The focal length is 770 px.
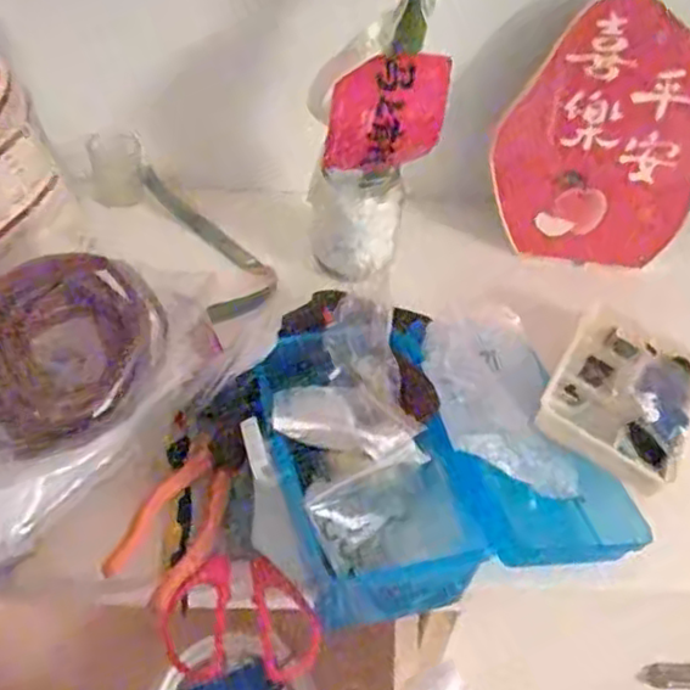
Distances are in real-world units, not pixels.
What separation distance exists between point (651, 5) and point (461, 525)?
0.46 m

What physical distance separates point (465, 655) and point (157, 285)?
42.4 cm

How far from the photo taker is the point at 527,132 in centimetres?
69.1

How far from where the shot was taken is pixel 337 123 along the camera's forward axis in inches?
24.16

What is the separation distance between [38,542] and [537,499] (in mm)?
305

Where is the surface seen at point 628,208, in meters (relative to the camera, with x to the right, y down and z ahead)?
(0.263, -0.127, 0.717)

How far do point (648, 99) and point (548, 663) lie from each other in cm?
49.6

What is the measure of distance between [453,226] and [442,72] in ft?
0.66

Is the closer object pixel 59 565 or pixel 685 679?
pixel 59 565

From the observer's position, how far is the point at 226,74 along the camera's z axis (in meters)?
0.74

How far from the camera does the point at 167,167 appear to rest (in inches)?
31.70

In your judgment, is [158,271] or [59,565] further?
[158,271]

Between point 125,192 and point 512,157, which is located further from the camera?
point 125,192

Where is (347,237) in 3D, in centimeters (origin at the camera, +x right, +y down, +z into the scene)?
(0.2, -9.5, 67.5)

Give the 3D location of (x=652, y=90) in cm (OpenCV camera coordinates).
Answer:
(26.7, -22.1, 66.8)

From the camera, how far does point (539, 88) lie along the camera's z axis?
67.4cm

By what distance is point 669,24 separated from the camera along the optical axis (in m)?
0.64

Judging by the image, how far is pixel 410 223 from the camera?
778 millimetres

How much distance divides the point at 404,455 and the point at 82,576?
216 millimetres

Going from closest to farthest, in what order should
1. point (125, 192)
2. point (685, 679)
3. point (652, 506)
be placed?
point (685, 679)
point (652, 506)
point (125, 192)

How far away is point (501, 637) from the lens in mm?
674

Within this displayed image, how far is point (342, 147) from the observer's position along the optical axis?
0.62m

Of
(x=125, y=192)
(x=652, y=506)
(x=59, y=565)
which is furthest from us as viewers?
(x=125, y=192)
